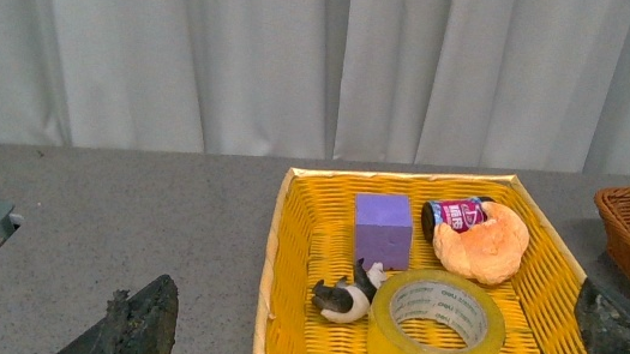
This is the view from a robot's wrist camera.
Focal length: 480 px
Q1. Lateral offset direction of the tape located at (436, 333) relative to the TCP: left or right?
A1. Right.

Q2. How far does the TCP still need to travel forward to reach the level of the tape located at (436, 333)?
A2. 248 millimetres.

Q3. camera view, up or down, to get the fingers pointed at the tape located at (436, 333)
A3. Down.

